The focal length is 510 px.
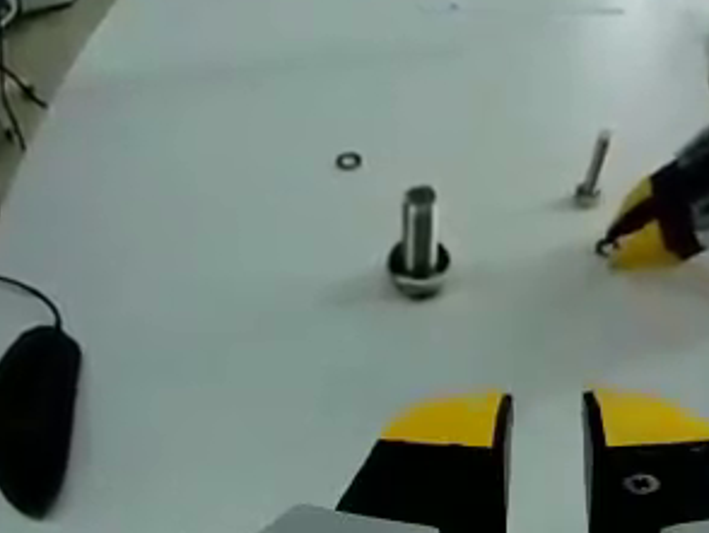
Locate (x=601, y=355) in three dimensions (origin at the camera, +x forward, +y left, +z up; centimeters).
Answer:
(26.3, -13.5, -5.5)

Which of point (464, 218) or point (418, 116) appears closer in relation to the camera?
point (464, 218)

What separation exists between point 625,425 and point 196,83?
19.24 inches

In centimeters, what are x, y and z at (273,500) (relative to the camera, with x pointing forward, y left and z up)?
(23.3, 4.8, -11.4)

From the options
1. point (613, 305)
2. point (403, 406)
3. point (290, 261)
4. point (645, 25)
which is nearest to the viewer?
point (403, 406)

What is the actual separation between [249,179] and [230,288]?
0.099 meters

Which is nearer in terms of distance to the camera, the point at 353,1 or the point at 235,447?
the point at 235,447

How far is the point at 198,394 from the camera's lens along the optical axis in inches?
10.69

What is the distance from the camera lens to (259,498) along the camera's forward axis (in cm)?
23.4

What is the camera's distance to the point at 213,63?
0.499m

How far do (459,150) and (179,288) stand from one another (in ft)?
0.769

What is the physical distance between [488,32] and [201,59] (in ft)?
1.079

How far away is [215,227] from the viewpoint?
0.349 metres

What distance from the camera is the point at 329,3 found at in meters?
0.588

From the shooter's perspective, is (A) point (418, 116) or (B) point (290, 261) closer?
(B) point (290, 261)

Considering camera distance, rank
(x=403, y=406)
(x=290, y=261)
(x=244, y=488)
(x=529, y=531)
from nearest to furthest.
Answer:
(x=529, y=531)
(x=244, y=488)
(x=403, y=406)
(x=290, y=261)

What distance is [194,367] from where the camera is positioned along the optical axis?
0.282 meters

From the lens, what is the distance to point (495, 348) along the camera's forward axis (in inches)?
10.84

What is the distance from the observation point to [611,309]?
0.924 feet

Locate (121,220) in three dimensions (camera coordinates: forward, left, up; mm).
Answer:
(358, 179, 24)

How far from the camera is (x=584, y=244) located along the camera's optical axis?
12.41 inches

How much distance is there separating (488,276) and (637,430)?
0.225m
